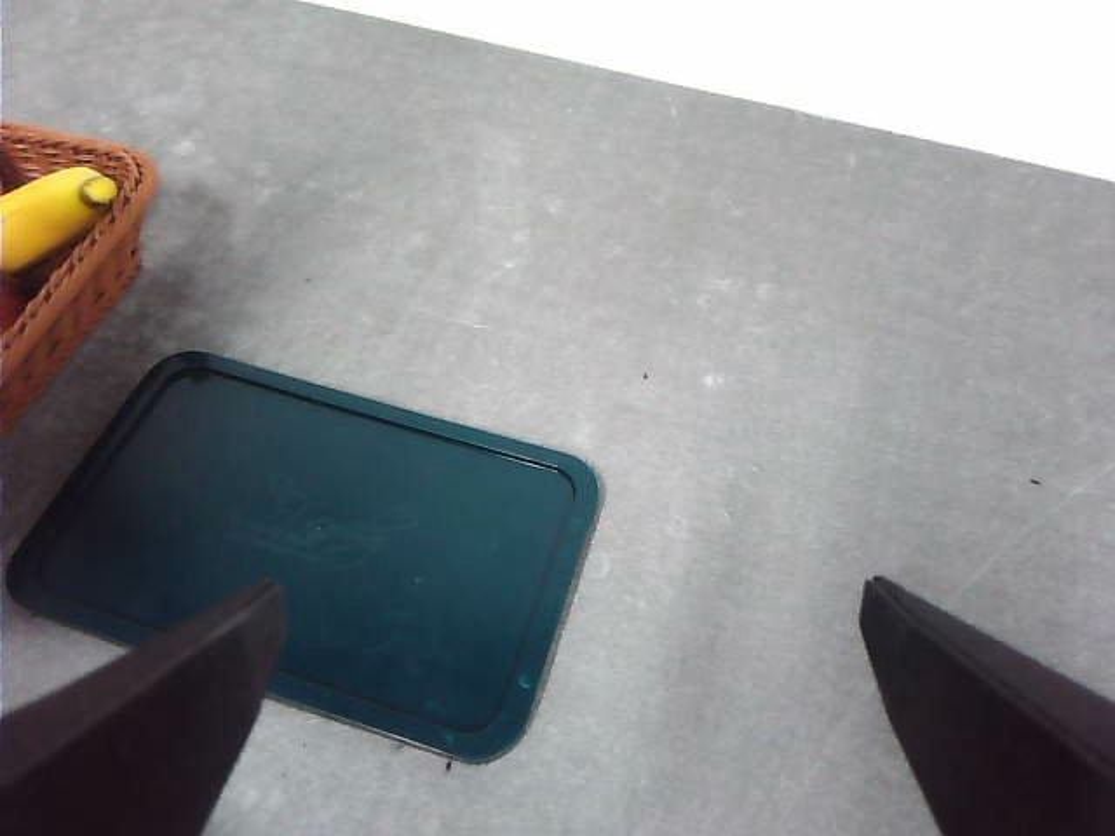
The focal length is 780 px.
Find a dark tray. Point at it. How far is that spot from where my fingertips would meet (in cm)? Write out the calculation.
Where the fingertips would meet: at (577, 604), depth ≈ 12.3 cm
Dark tray: at (312, 547), depth ≈ 40.3 cm
Ahead = object depth − fingertip depth = 40.3 − 12.3 = 28.0 cm
Right of the fingertips ≈ -13.3 cm
Down from the fingertips ≈ 3.8 cm
Distance = √(ahead² + right² + down²) = √(28.0² + (-13.3)² + 3.8²) = 31.2 cm
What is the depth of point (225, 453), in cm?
43.0
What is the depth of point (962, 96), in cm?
58.9
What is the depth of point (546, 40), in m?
0.655
